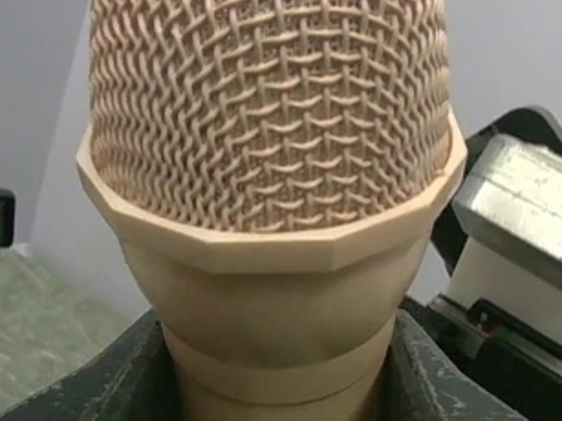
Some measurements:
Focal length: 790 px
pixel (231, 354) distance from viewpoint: 10 centimetres
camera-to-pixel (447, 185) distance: 10 centimetres
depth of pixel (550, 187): 21 centimetres
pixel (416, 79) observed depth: 9 centimetres
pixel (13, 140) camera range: 78 centimetres
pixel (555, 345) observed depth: 23 centimetres
